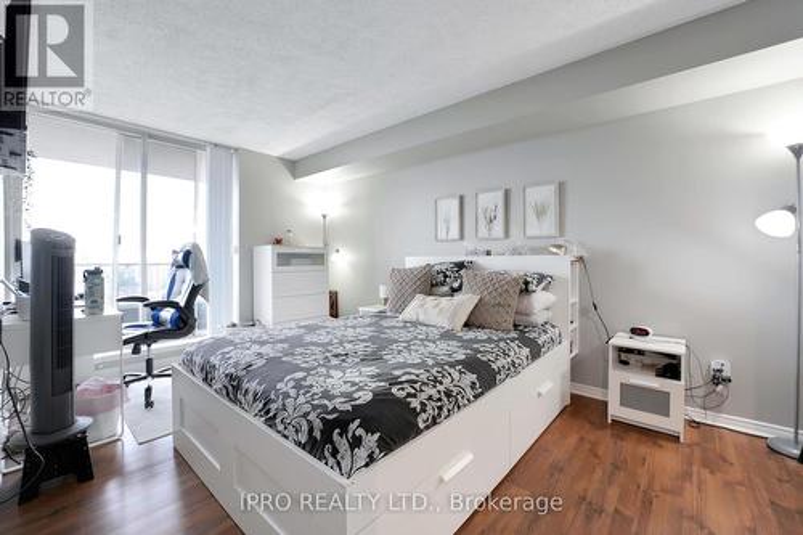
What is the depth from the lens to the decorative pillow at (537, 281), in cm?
256.5
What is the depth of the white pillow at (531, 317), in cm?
247.9
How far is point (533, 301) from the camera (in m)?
2.475
